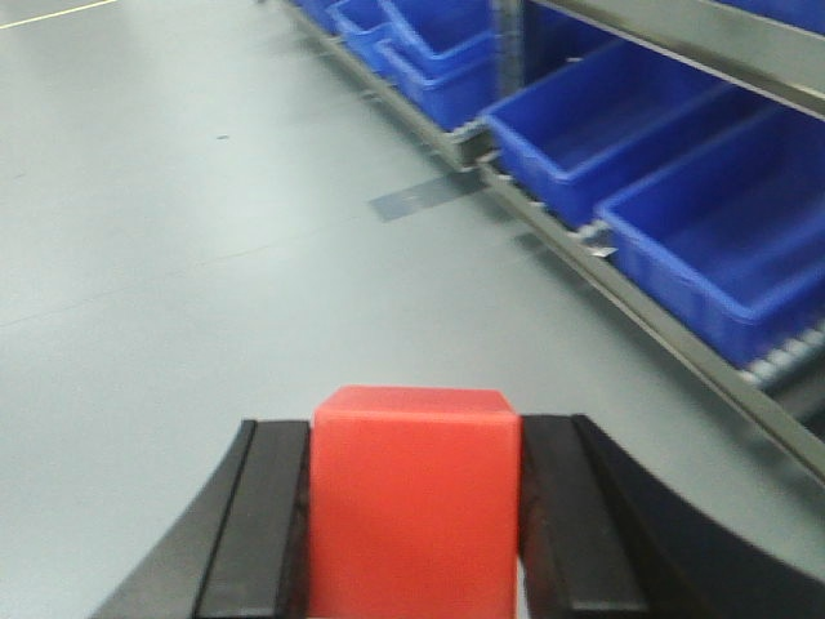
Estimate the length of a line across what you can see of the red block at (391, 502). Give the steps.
True size ~ 3.4 cm
Edge pixels: (310, 501), (518, 504)
Size in the image = sqrt((518 - 310)**2 + (504 - 501)**2) = 208 px
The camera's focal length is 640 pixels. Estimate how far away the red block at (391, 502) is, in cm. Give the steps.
Depth = focal length * true size / size in the image = 640 * 3.4 / 208 = 10.5 cm
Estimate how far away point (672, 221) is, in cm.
119.9
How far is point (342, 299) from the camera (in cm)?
157.5
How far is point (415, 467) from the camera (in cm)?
10.5
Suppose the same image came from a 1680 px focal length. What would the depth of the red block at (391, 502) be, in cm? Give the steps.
Depth = focal length * true size / size in the image = 1680 * 3.4 / 208 = 27.5 cm
